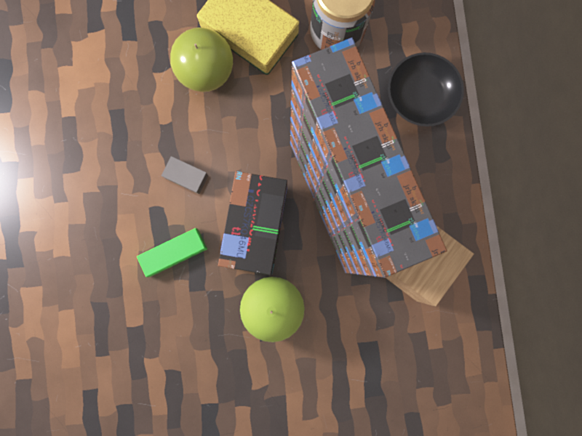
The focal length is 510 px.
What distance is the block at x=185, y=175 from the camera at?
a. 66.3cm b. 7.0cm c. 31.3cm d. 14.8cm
a

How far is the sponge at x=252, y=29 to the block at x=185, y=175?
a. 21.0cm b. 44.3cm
a

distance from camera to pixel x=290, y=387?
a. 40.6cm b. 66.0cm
b

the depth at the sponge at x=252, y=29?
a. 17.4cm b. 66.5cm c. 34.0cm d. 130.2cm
b

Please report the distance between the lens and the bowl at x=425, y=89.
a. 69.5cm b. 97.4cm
a

